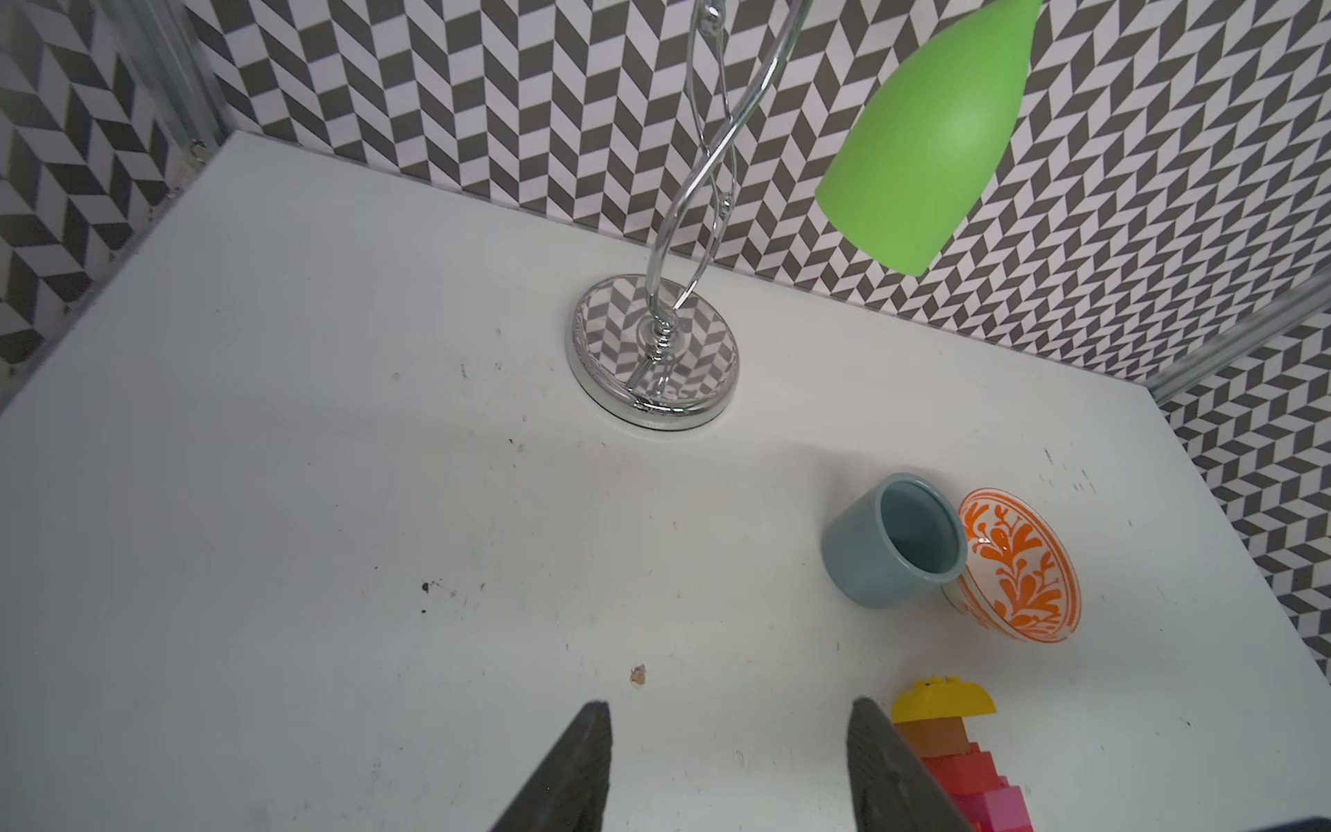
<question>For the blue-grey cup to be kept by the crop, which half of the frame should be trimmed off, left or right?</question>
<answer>left</answer>
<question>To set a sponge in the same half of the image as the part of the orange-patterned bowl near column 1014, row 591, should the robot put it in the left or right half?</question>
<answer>right</answer>
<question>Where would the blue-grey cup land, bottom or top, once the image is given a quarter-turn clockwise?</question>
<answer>bottom</answer>
